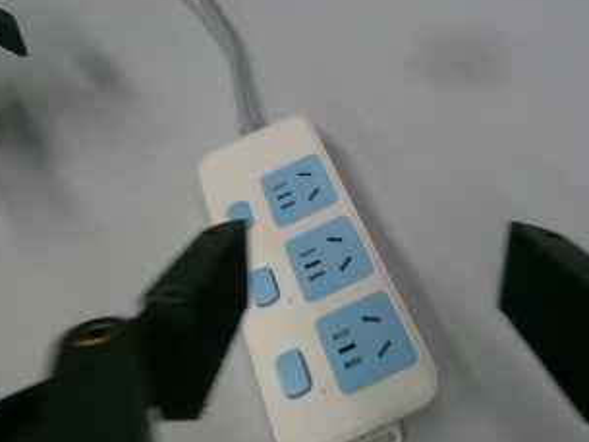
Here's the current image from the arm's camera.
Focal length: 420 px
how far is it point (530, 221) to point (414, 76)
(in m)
0.122
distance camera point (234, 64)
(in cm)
31.5
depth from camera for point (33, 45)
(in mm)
402
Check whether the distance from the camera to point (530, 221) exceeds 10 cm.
yes
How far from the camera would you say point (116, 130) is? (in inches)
12.6
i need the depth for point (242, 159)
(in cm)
23.8
